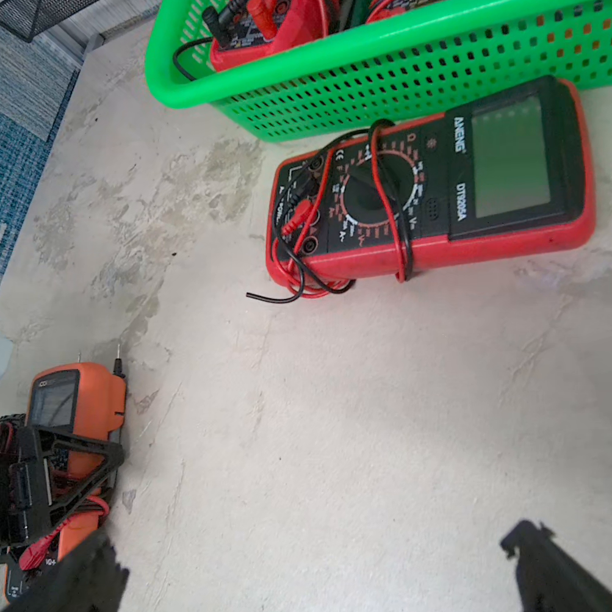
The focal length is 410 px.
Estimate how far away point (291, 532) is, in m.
0.25
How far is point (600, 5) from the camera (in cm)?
17.7
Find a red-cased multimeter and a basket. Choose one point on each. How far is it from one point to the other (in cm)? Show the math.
Red-cased multimeter: pixel (486, 172), depth ≈ 21.9 cm
Basket: pixel (595, 22), depth ≈ 18.4 cm
Gap across the image ≈ 6.2 cm
Depth gap = 21.9 - 18.4 = 3.5 cm
Total distance = √(gap across the image² + depth gap²) = √(6.2² + 3.5²) = 7.1 cm
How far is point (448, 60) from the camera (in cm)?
22.0
